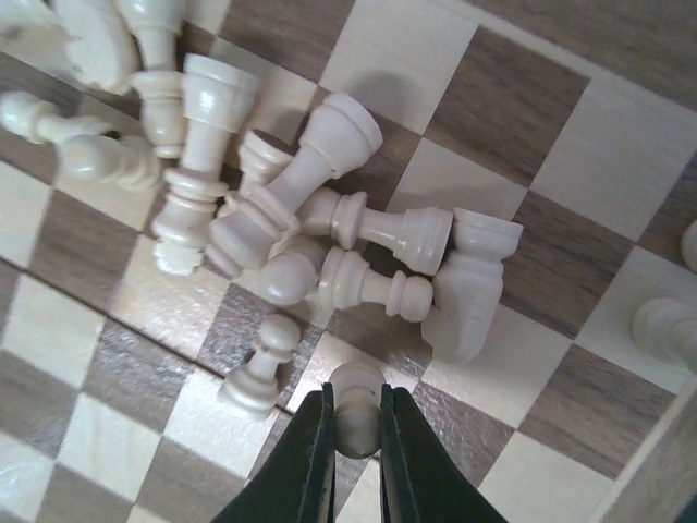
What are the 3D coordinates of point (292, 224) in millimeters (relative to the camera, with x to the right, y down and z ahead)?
(-12, -9, 97)

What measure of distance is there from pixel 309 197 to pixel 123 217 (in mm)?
60

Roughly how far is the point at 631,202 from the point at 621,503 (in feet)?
0.28

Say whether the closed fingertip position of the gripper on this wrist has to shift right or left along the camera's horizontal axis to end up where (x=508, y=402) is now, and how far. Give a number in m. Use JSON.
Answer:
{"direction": "right", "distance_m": 0.043}

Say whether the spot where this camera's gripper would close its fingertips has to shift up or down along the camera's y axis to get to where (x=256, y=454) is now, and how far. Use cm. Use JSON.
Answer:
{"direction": "down", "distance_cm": 2.7}

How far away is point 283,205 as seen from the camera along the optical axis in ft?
0.31

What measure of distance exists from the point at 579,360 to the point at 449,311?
4.3cm

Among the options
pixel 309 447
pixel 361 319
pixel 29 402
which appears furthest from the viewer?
pixel 29 402

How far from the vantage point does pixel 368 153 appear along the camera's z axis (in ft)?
0.33

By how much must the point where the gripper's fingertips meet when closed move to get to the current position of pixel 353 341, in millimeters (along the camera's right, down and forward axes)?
(0, -11, 27)

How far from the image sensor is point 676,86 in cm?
10.1

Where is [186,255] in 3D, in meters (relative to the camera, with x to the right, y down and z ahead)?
(-0.041, -0.002, 0.112)

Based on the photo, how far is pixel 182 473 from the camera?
13.8cm

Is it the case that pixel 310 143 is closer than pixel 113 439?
Yes

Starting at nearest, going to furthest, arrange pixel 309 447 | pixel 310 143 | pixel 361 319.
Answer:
1. pixel 309 447
2. pixel 310 143
3. pixel 361 319

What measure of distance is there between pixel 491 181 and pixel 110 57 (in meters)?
0.10

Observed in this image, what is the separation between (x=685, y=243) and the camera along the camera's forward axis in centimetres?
10.5

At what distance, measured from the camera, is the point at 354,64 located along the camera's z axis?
0.11 m

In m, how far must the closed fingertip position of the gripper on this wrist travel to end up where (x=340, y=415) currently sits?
0.005

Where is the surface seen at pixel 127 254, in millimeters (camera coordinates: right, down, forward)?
(-65, -3, 127)

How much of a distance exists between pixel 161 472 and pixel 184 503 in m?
0.01

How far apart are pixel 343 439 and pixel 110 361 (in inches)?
3.41

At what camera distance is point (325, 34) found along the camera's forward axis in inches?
4.31

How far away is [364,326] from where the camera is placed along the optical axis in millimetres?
121

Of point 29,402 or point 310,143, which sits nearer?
point 310,143

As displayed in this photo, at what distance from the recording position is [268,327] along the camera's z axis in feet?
0.38
